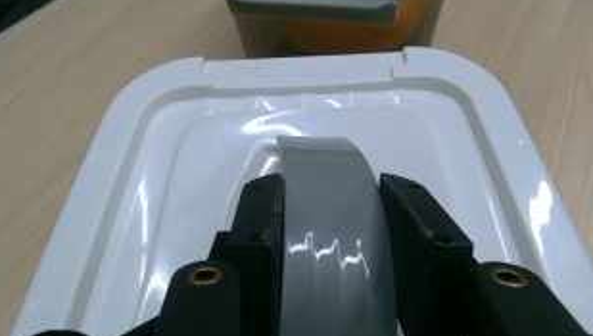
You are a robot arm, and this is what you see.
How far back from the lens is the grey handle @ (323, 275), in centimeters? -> 8.2 cm
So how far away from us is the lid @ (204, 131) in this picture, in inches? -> 6.9 in
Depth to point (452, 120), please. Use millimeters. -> 172 mm
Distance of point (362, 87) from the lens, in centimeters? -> 18.4 cm
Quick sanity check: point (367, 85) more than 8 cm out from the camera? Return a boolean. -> true
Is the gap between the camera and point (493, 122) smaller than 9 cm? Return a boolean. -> false
